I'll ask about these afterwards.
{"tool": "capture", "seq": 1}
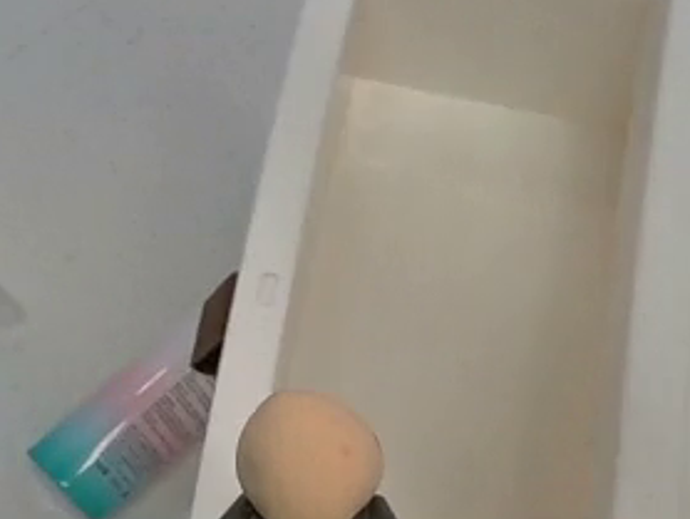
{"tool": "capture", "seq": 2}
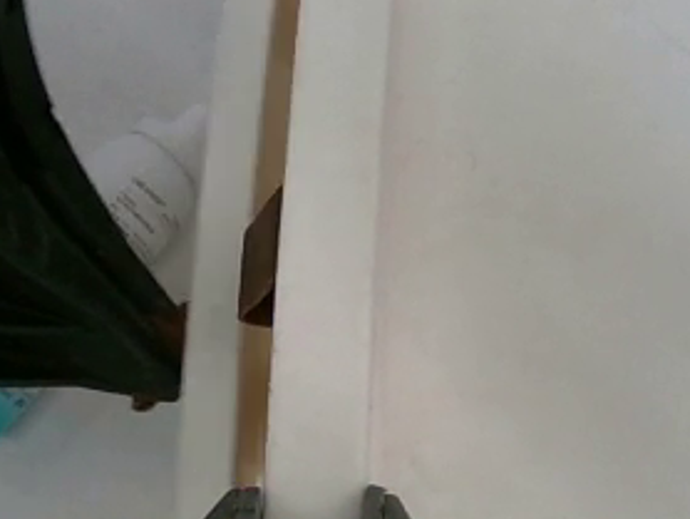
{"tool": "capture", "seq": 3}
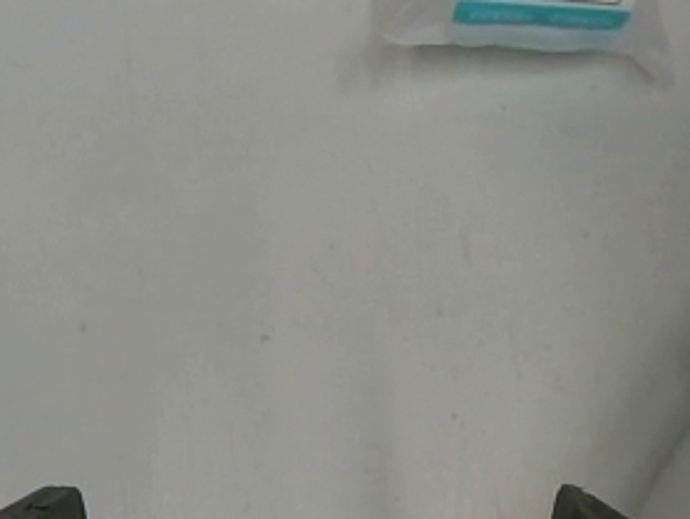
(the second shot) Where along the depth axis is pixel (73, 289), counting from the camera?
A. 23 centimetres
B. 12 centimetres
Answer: A
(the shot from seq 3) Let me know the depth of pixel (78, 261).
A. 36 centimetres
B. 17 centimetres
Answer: A
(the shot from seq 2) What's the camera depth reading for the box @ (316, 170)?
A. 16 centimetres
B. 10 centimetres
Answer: A
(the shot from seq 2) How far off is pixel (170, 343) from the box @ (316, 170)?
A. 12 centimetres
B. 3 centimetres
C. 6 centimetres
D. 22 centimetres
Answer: A
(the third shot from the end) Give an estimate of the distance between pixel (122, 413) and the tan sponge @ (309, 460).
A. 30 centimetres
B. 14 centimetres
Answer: A
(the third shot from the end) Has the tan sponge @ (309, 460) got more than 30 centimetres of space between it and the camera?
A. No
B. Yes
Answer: A
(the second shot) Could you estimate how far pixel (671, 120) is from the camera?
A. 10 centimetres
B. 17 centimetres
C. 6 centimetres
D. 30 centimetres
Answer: B
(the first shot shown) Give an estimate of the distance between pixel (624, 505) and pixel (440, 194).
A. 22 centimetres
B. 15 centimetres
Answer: B
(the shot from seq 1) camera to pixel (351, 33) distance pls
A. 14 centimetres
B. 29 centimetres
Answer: B
